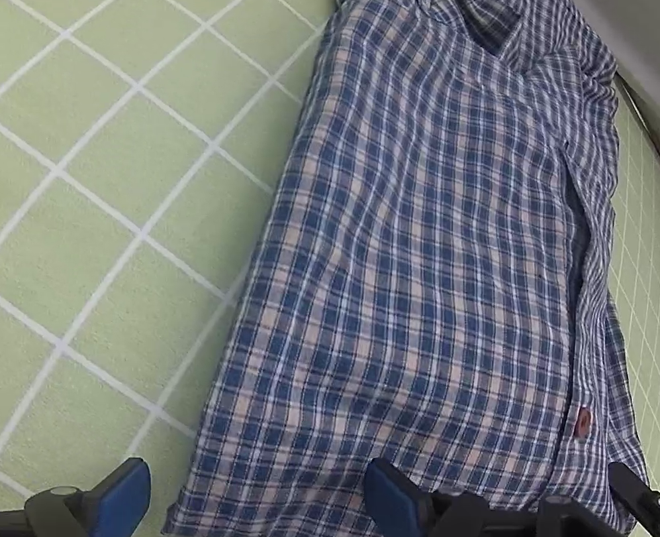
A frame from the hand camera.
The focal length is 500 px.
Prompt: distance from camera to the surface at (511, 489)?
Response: 18.5 cm

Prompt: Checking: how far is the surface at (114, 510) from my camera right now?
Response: 9.4 cm

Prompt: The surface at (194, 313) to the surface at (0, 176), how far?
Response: 8.2 cm

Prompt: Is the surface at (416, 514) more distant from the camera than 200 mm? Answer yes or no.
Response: No

